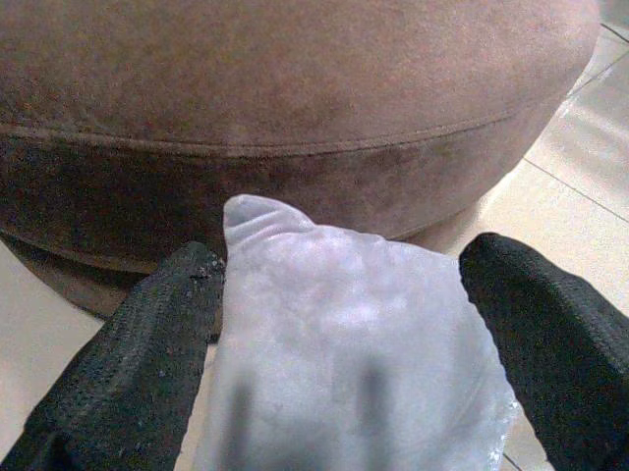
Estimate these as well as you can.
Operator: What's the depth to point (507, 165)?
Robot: 429 millimetres
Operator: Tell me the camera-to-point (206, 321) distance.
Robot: 91 millimetres
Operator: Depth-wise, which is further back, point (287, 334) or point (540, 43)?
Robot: Point (540, 43)
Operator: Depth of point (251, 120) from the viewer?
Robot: 241 millimetres
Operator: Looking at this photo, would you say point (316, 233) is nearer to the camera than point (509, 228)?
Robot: Yes
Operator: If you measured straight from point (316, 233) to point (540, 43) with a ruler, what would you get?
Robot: 260 millimetres
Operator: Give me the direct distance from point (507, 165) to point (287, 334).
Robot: 320 millimetres
